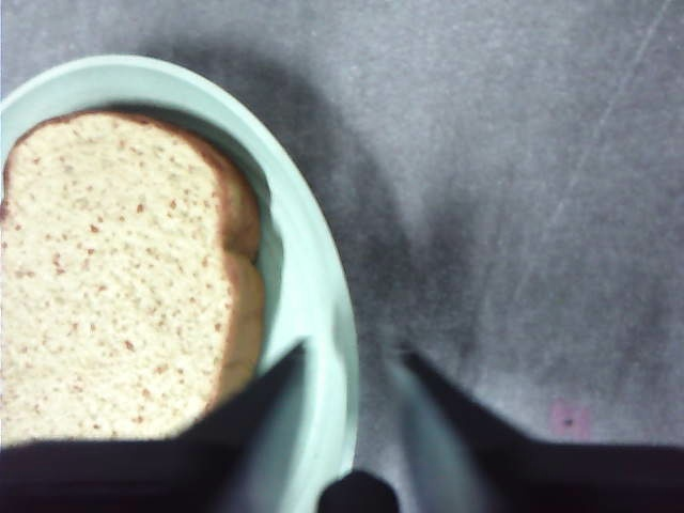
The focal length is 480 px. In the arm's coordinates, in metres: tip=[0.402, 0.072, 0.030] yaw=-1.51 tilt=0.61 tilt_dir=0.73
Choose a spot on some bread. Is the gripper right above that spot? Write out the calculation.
Bread: pixel (107, 278)
Spot straight below the gripper: (351, 347)
Offset right in the image ≈ -0.085 m
Offset up in the image ≈ 0.019 m
Image right, in the arm's axes = (cos(yaw), sin(yaw)) = (cos(-1.51), sin(-1.51)) = (0.061, -0.998)
Image up, in the arm's axes = (-sin(yaw), cos(yaw)) = (0.998, 0.061)
Move = offset right × image right + offset up × image up = -0.085 × (0.061, -0.998) + 0.019 × (0.998, 0.061) = (0.014, 0.086) m
Goal = tip + move = (0.402, 0.072) + (0.014, 0.086) = (0.416, 0.158) m
Length of the move = √(0.014² + 0.086²) = 0.087 m
Lined up (within 0.02 m)? 0.087 ≥ 0.02, so no
